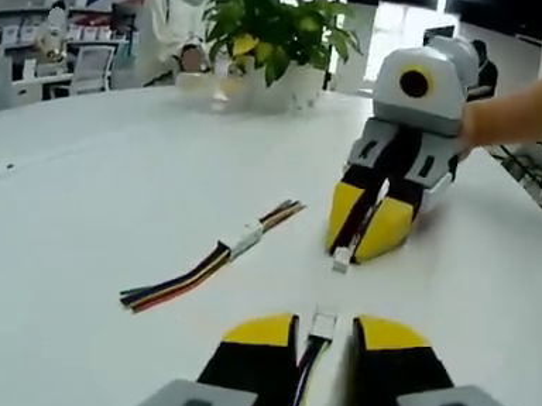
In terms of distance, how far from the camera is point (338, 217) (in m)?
0.19

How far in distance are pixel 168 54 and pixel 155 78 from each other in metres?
0.14

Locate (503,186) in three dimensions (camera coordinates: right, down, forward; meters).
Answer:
(0.349, -0.018, 0.353)

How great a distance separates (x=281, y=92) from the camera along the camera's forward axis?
0.63m

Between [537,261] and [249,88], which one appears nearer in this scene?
[537,261]

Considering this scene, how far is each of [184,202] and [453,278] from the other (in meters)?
0.20

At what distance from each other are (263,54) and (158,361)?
1.872 feet

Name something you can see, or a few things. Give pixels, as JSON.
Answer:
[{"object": "white counter", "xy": [51, 237]}]

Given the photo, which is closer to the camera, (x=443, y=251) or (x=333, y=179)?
(x=443, y=251)

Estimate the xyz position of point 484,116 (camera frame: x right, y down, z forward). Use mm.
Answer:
(217, -88, 239)

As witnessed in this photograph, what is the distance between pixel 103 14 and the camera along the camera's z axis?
4.15m

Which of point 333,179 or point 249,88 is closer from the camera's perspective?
point 333,179

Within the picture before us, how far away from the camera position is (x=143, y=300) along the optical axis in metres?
0.13

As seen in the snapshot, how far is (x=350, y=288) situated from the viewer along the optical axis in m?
0.16

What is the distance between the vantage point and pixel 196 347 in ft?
0.37

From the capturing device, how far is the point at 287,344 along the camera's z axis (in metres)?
0.09

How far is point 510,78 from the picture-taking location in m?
3.62

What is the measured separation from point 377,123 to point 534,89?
197mm
